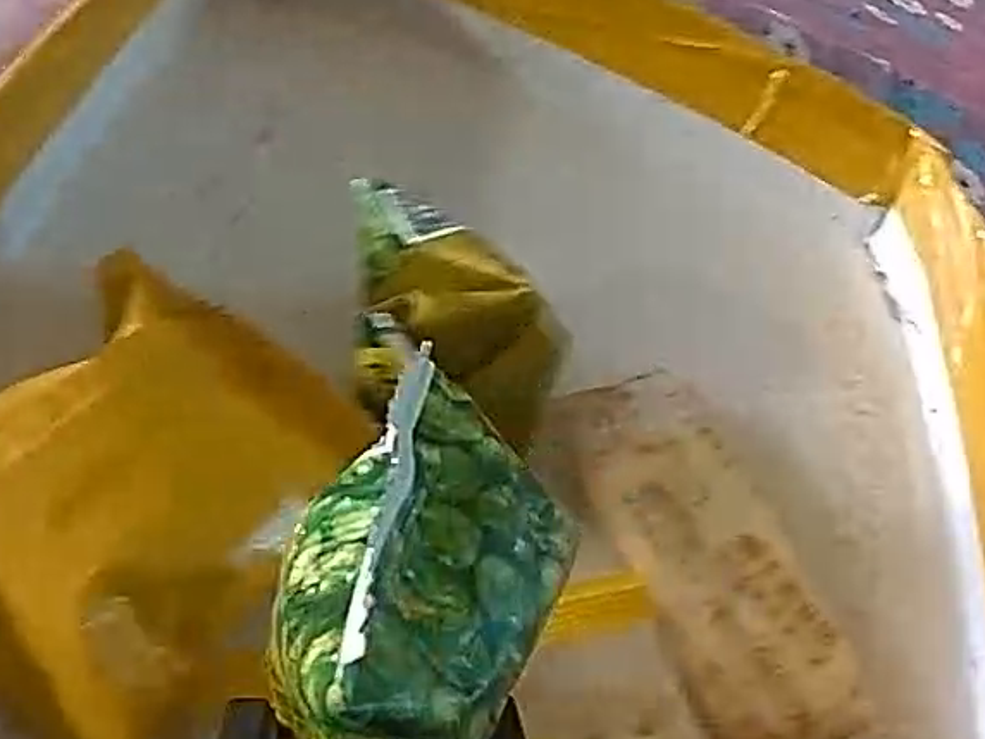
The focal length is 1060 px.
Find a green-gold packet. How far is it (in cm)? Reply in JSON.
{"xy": [452, 307], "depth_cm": 16.9}
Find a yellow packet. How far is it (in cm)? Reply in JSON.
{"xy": [90, 514], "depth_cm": 13.3}
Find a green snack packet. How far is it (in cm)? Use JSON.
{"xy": [419, 602], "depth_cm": 9.6}
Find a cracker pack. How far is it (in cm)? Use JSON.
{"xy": [739, 584], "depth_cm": 18.6}
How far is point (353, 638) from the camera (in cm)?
9.2
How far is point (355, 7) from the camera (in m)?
0.278
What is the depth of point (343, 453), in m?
0.166
